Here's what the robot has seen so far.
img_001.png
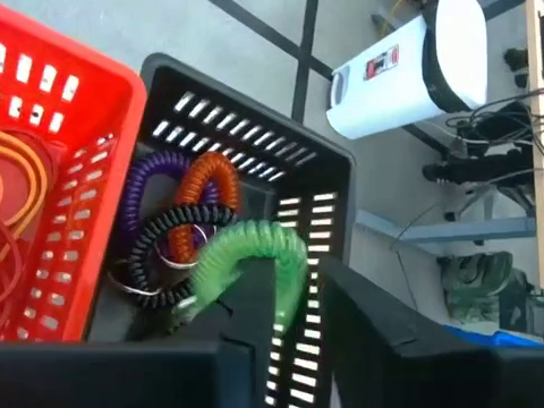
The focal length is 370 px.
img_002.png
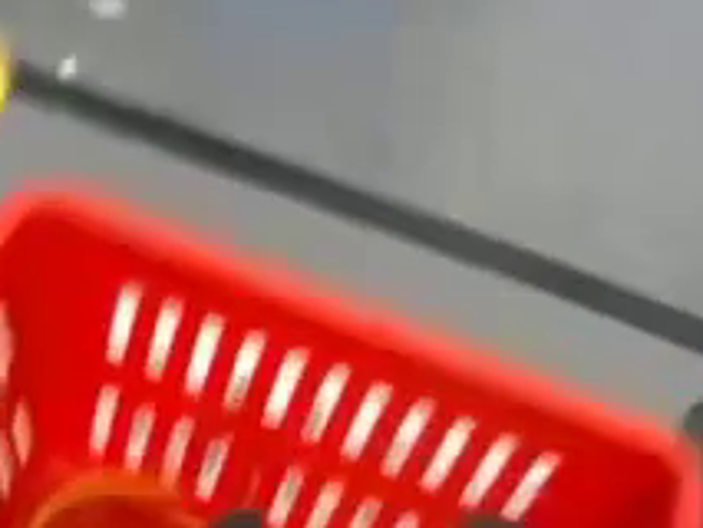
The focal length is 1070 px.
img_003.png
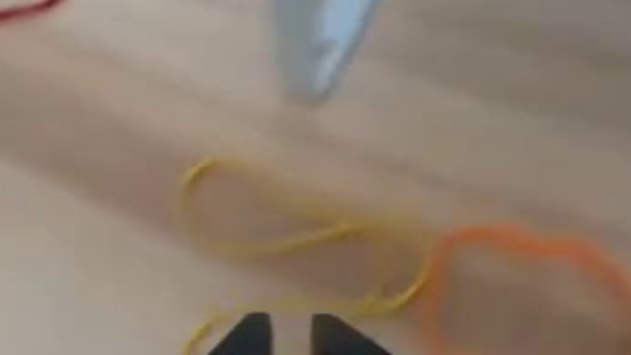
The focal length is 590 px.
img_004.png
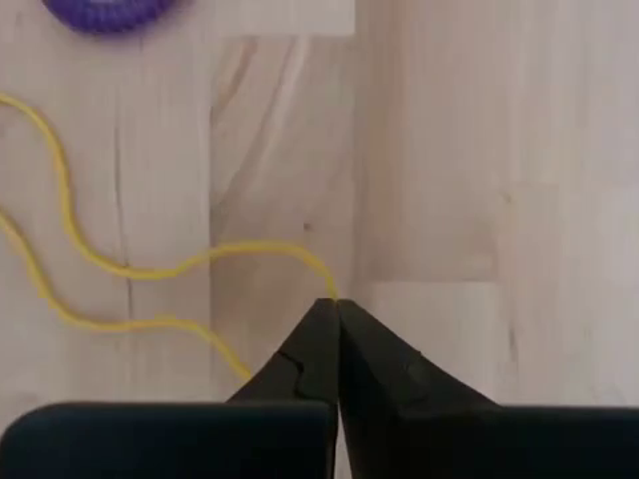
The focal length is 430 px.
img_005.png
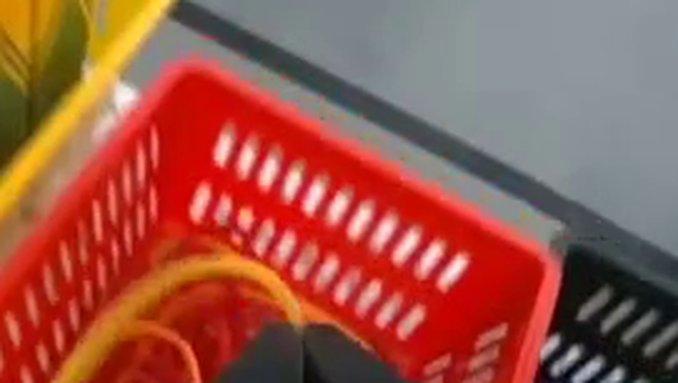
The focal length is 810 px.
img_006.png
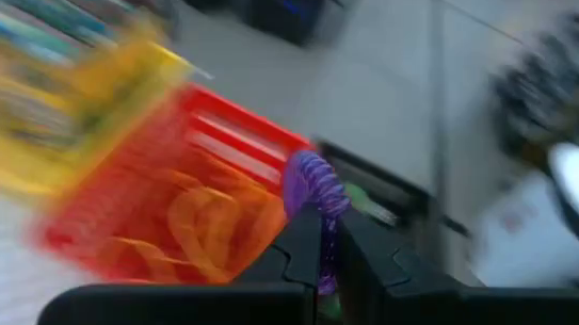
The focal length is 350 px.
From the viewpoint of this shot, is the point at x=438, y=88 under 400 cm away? Yep.
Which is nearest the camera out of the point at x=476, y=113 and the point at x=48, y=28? The point at x=48, y=28.
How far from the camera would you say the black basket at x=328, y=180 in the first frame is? 19.0 cm.
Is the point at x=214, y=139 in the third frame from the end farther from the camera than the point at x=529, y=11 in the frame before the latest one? Nope.
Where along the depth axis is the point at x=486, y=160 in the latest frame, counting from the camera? 220.3 cm.
